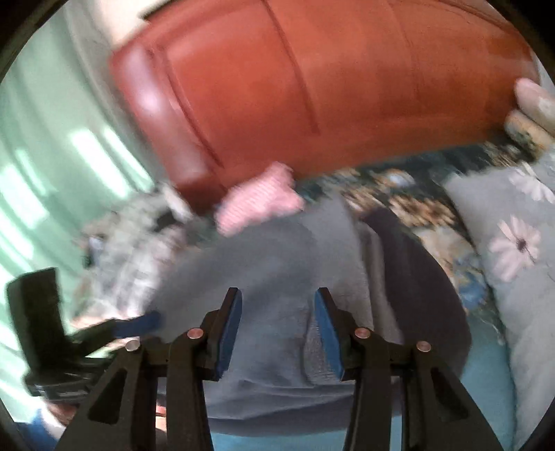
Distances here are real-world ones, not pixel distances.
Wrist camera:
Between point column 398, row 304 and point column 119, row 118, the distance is 0.808 m.
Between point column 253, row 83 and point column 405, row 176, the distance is 0.417 m.
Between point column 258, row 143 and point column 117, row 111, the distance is 0.493 m.
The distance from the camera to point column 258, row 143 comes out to 0.483 m.
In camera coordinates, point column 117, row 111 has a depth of 0.445 m.
